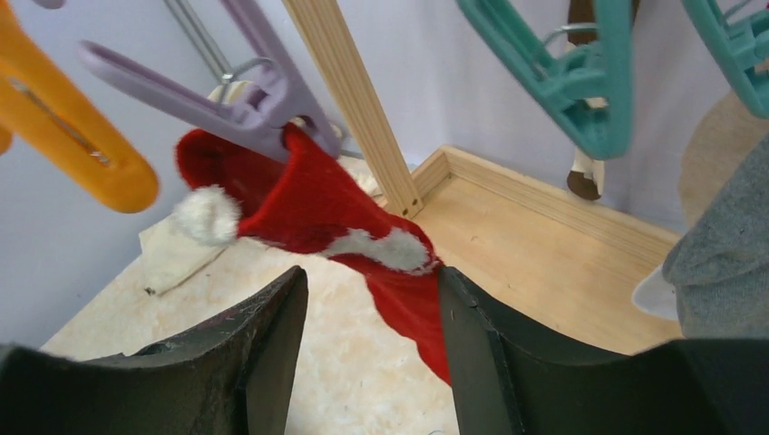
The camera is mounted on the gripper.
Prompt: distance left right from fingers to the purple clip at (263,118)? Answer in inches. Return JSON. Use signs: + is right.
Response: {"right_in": -1}

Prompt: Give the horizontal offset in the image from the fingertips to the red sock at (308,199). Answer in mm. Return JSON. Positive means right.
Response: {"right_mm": -17}

